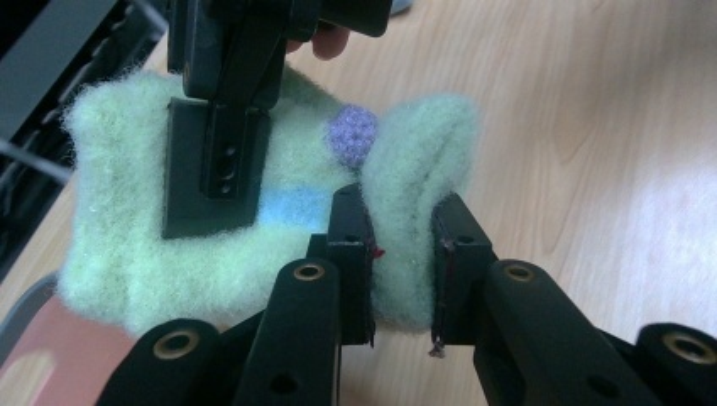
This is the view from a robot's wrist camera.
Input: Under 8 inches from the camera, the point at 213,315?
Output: Yes
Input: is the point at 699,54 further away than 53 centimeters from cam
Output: No
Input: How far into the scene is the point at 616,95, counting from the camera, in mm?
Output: Around 230 millimeters
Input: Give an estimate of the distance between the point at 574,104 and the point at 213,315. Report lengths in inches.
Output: Around 10 inches
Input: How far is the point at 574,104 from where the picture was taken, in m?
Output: Around 0.24 meters
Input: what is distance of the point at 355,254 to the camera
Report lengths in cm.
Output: Around 7 centimeters
